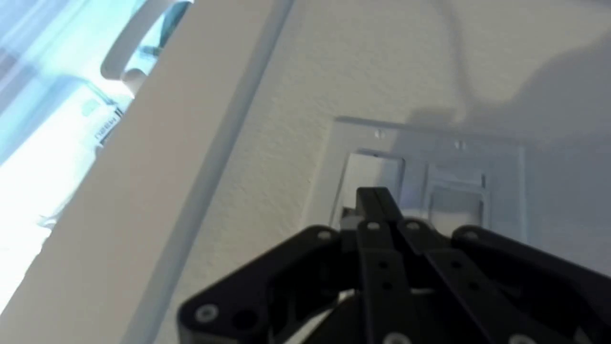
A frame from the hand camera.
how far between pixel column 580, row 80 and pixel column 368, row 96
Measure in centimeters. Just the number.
13.1
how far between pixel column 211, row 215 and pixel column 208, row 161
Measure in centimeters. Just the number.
3.4
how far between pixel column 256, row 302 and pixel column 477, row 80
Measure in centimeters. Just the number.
21.2
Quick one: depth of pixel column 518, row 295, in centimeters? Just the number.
10.8
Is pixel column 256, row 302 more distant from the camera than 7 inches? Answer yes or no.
No
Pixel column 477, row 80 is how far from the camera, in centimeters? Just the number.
23.2
